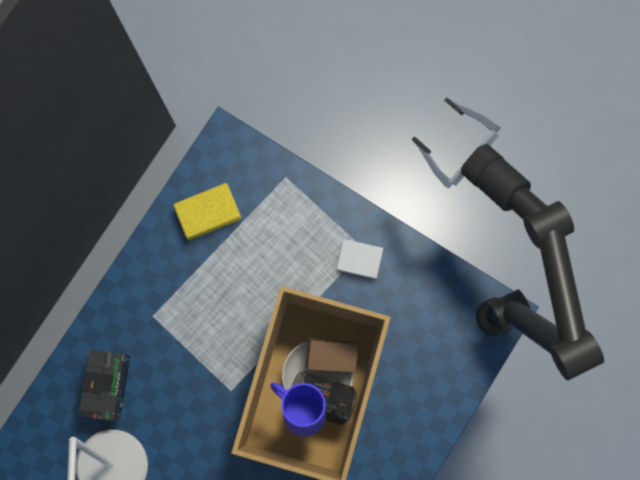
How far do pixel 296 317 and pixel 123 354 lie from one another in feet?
1.11

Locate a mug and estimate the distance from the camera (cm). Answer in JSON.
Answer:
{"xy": [301, 408], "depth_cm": 188.2}

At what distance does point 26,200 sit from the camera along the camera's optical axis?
206.9 centimetres

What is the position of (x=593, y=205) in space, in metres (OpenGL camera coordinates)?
(0.705, 0.089, -2.708)

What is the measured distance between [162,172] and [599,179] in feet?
3.71

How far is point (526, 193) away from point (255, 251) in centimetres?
61.8

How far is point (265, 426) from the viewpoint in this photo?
201.8cm

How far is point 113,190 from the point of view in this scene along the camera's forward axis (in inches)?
100.87

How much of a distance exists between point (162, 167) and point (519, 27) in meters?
1.01

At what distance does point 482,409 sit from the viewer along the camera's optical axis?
263.1 centimetres

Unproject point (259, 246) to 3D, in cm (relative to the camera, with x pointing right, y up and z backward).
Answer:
(-11.9, -1.3, -207.3)

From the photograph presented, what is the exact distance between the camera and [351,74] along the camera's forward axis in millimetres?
2761

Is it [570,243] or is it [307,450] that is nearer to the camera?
[307,450]

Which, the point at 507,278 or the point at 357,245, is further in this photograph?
the point at 507,278

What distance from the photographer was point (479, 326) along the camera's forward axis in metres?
2.04

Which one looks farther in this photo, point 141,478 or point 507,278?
point 507,278

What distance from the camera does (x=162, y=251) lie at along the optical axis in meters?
2.07

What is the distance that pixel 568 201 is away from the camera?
2709mm
